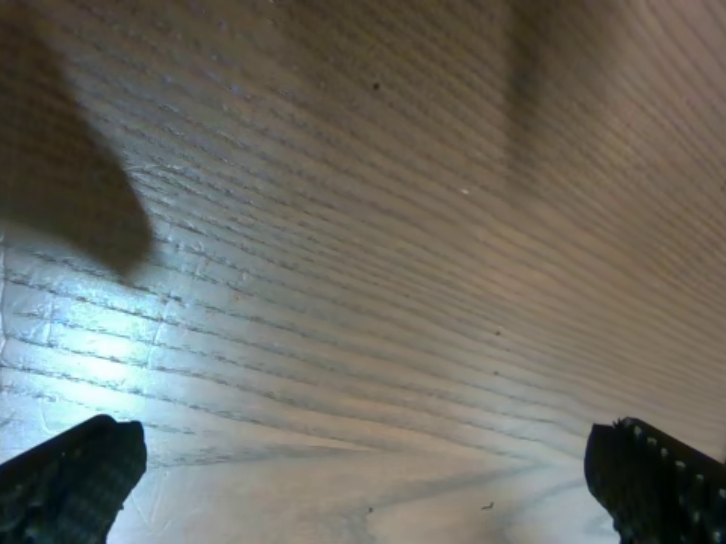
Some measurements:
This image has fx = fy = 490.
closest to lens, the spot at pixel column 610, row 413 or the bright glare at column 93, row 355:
the bright glare at column 93, row 355
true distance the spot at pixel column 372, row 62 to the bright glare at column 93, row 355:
9.7 centimeters
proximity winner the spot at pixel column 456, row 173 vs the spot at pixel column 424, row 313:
the spot at pixel column 456, row 173
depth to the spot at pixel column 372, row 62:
11.0 centimeters
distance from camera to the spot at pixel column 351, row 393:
16.1 centimeters
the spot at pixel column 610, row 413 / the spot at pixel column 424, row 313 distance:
14.3 centimeters
